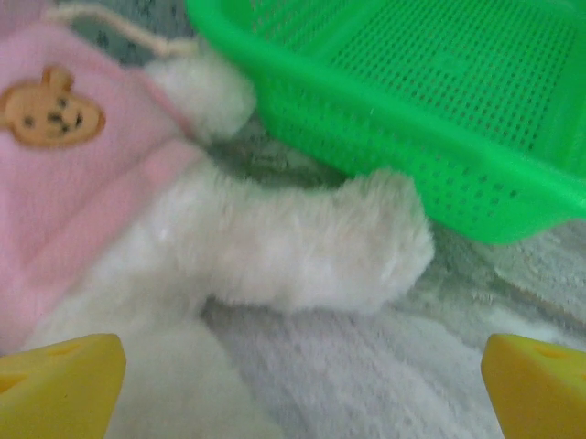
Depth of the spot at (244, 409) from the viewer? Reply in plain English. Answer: The spot at (244, 409) sits 0.126 m from the camera.
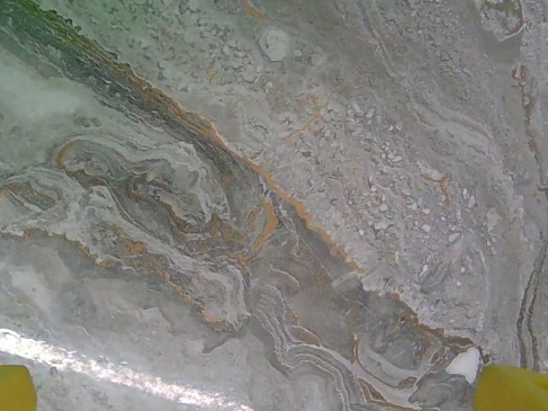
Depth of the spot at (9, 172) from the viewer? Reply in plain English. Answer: The spot at (9, 172) sits 0.132 m from the camera.
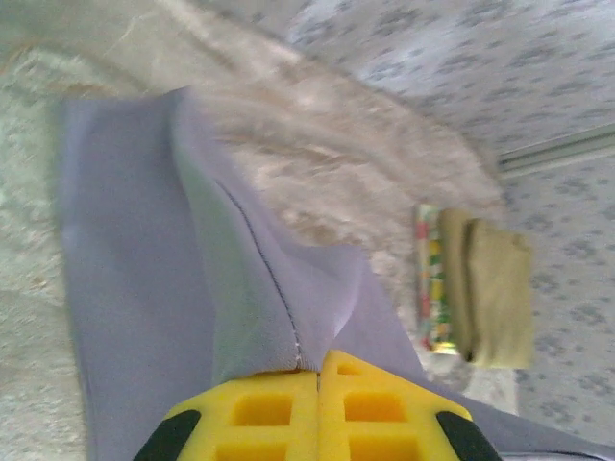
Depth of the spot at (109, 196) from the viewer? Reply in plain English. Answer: The spot at (109, 196) sits 0.284 m from the camera.
